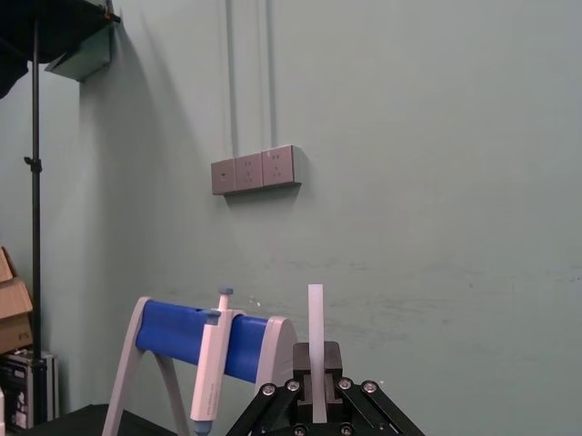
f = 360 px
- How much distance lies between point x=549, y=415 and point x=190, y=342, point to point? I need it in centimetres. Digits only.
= 57
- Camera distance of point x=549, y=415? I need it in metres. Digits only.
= 0.57
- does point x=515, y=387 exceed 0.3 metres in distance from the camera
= Yes.
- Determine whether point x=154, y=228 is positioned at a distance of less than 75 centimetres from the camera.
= No.
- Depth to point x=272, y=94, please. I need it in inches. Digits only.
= 35
